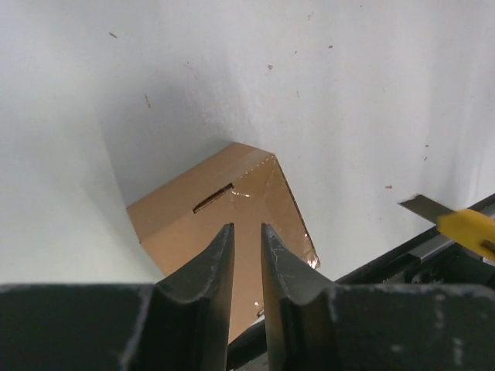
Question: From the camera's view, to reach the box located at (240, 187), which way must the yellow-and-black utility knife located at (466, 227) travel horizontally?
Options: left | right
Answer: left

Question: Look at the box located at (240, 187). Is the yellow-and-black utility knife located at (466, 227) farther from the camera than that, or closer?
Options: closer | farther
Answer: closer

